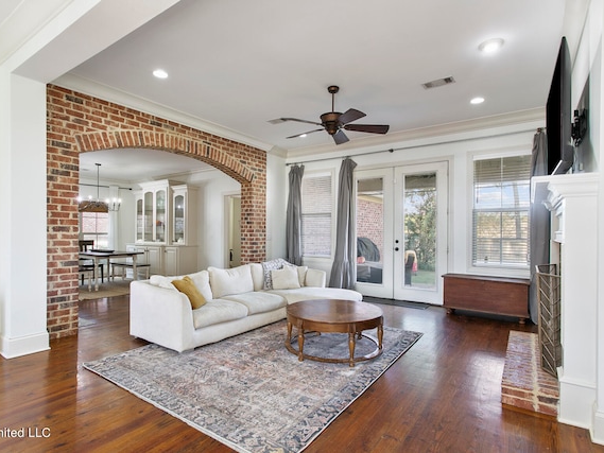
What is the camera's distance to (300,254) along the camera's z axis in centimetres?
670

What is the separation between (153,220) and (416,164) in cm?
668

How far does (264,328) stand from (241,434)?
215cm

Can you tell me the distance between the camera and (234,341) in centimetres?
366

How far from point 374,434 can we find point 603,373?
4.41 ft

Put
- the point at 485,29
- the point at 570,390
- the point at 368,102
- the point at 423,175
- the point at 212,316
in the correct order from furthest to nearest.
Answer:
the point at 423,175 → the point at 368,102 → the point at 212,316 → the point at 485,29 → the point at 570,390

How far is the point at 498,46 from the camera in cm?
305

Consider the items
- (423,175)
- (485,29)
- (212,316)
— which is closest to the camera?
(485,29)

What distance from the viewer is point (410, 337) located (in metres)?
3.85

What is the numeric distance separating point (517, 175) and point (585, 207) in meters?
3.16

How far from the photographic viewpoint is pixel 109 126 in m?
4.05

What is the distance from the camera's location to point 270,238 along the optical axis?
6588 mm

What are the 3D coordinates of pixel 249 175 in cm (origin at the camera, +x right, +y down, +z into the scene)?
(-94, -92, 614)

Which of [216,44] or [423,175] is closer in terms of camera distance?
[216,44]

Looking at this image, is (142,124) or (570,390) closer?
(570,390)

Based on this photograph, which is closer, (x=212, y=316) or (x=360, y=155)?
(x=212, y=316)

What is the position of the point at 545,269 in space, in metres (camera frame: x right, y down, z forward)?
(2.18, 0.39, 3.10)

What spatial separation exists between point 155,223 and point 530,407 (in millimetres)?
8530

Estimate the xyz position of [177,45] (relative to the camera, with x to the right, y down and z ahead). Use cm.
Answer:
(-111, -162, 303)

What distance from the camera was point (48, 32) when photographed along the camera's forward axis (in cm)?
258

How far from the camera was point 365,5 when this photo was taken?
8.22 feet

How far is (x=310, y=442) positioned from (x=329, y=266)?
4.66 m

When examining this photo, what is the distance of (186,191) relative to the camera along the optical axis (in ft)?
27.5
